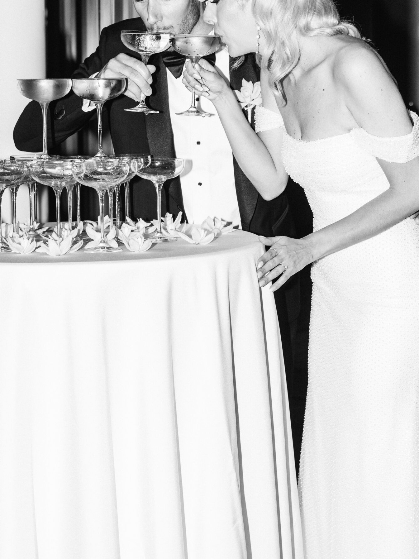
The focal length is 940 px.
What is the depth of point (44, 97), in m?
2.229
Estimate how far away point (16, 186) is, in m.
2.293
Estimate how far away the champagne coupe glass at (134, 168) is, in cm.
214.5
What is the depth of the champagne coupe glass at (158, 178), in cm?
219.3
